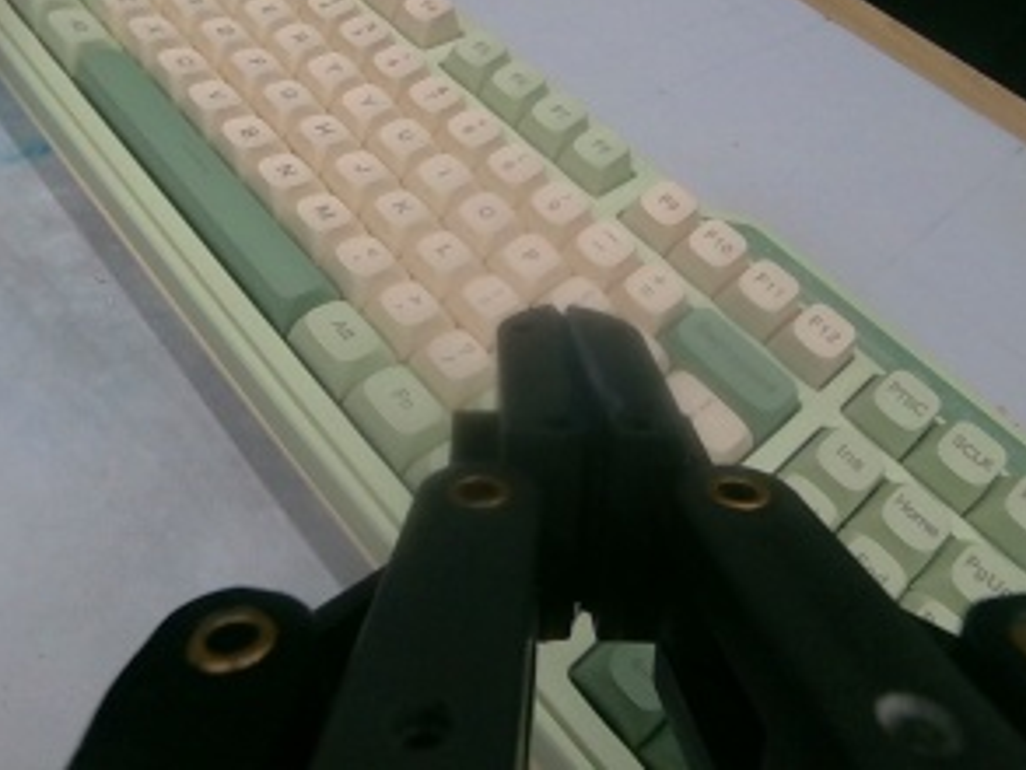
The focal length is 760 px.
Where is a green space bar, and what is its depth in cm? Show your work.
Position in the image: (285, 288)
Edge pixels: (175, 205), (223, 164)
Apparent span = √((223 - 175)² + (205 - 164)²) = 63 px
Real span ≈ 1.7 cm
Depth = focal length × real span / apparent span = 760 × 1.7 / 63 = 20.5 cm
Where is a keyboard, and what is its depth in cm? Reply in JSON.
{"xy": [358, 187], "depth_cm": 21.2}
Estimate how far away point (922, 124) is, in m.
0.362
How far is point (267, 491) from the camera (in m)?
0.184
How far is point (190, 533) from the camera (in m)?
0.174
